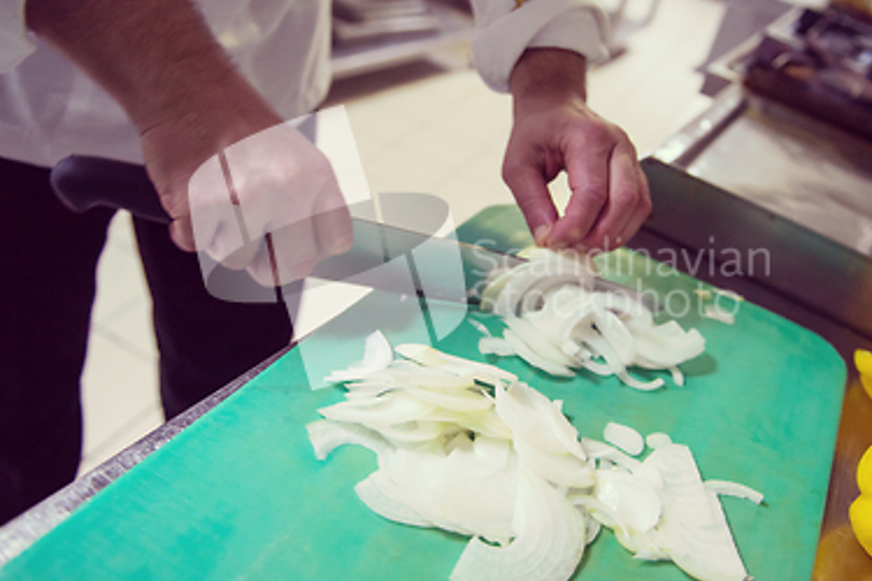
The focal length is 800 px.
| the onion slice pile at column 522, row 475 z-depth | 15 inches |
